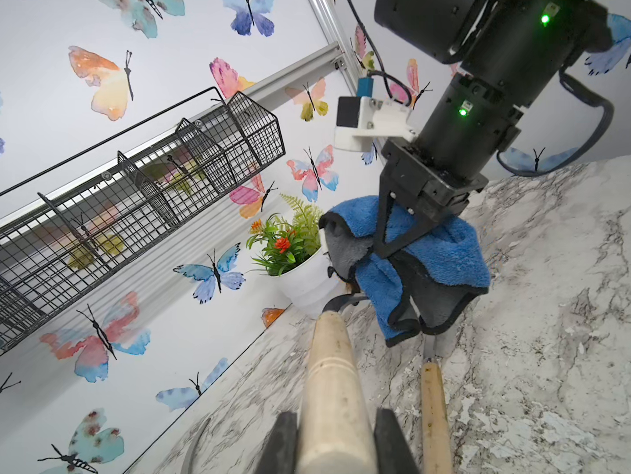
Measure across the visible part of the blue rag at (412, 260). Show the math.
Real span ≈ 13.1 cm
Edge pixels: (348, 282), (477, 238)
Span in pixels = √((477 − 348)² + (282 − 238)²) = 136 px
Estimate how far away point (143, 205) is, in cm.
52.0
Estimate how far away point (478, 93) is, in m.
0.18
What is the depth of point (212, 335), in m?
0.62
